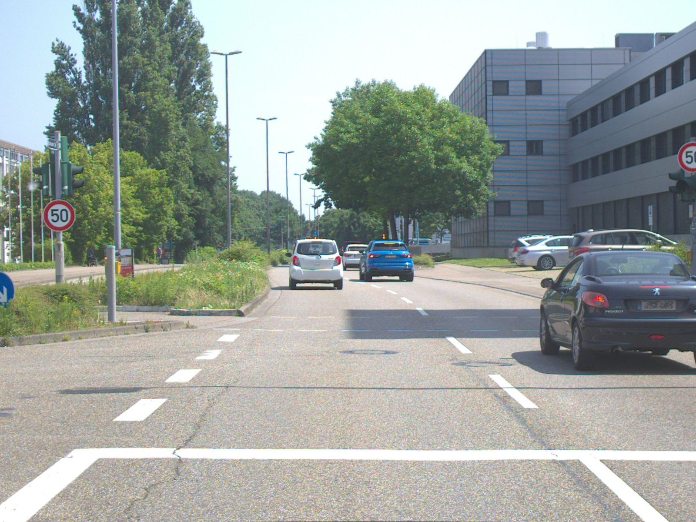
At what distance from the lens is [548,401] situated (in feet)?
45.9

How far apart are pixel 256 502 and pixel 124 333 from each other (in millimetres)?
14524

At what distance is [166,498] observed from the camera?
871 centimetres

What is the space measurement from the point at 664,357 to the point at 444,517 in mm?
8697

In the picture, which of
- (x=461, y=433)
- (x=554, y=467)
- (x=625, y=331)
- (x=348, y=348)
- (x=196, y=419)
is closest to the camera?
(x=554, y=467)

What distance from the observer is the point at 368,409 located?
525 inches

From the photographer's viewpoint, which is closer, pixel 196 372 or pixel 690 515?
pixel 690 515

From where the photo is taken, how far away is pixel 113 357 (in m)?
19.3

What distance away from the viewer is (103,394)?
14.6 metres

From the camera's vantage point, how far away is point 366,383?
51.5ft

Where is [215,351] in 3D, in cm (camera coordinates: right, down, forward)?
(-177, 120, 1999)

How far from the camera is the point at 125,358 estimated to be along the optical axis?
19201mm

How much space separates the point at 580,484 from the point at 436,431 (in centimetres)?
265

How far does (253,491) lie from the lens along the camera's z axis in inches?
352

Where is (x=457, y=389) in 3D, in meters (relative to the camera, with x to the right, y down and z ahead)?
(1.11, 1.30, 15.13)

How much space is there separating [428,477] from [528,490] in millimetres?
743

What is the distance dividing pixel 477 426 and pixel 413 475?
2.37 meters

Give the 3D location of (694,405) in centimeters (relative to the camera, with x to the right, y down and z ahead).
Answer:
(321, 133, 1379)

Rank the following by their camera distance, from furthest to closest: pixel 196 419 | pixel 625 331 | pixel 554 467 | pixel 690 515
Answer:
pixel 625 331
pixel 196 419
pixel 554 467
pixel 690 515

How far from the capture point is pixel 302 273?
44.4 m

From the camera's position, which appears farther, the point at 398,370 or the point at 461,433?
the point at 398,370

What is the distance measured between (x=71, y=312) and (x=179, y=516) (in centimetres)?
1501

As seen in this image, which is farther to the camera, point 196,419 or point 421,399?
point 421,399
